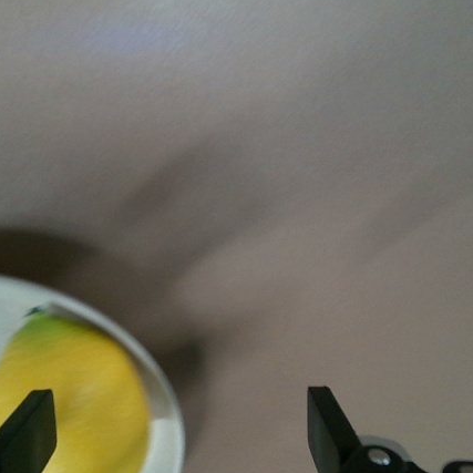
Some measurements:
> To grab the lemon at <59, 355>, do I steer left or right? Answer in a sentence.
From the hand's current position, the lemon at <59, 355> is to the left.
